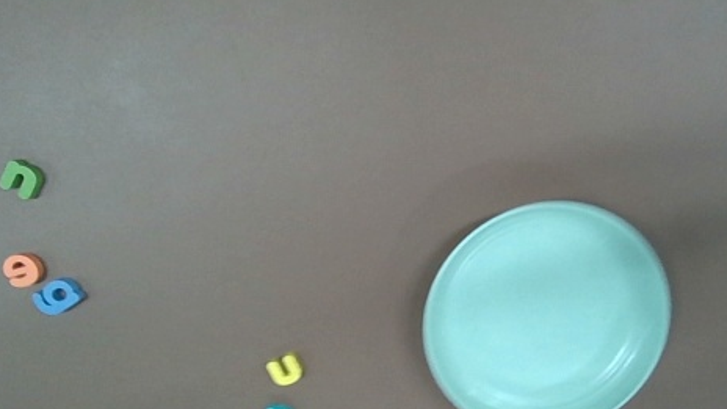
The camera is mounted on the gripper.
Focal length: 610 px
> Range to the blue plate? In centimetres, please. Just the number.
50.3
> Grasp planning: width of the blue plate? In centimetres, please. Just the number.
20.1
